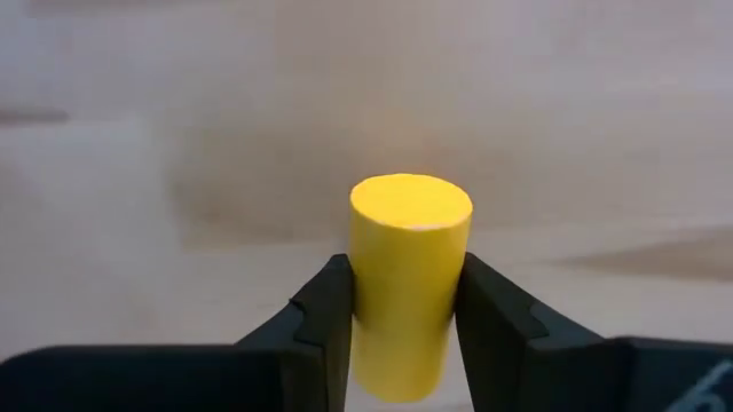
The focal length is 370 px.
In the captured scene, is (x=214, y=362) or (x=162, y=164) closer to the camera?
(x=214, y=362)

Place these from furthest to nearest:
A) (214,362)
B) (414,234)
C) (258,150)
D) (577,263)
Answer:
(577,263) → (258,150) → (414,234) → (214,362)

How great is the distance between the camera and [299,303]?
0.074 meters

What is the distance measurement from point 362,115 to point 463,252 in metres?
0.048

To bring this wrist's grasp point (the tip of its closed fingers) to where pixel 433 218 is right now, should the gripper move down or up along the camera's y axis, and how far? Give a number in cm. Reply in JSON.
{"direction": "up", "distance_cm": 1.7}

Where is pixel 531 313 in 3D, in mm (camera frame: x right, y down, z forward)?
(32, 20, 72)

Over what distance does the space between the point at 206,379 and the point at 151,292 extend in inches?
4.43

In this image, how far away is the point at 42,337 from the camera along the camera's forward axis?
0.135 m

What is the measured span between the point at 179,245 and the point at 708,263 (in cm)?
18.9

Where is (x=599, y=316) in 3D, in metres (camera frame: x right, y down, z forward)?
(0.090, 0.042, 0.144)

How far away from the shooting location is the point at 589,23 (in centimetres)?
9.9

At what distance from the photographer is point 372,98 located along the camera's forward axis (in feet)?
0.343

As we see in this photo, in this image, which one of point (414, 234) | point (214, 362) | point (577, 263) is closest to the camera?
point (214, 362)

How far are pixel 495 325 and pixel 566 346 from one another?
0.016 metres

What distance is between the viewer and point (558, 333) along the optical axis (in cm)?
6.5

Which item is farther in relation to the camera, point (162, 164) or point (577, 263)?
point (577, 263)

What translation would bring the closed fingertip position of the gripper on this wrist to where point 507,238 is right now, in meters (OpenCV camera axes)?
(0.037, -0.009, 0.017)

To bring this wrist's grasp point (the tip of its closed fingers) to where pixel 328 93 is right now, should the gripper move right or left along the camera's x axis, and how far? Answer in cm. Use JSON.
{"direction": "left", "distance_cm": 2.1}

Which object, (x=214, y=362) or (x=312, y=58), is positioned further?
(x=312, y=58)

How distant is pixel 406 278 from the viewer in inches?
3.43

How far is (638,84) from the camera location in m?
0.107

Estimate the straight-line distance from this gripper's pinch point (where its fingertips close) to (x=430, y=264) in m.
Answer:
0.025

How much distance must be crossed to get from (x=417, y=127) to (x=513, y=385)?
7.1 cm

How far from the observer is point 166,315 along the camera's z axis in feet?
0.437

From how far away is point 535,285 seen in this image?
136mm

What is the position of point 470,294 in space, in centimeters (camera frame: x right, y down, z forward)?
(2.4, 2.0, 8.6)
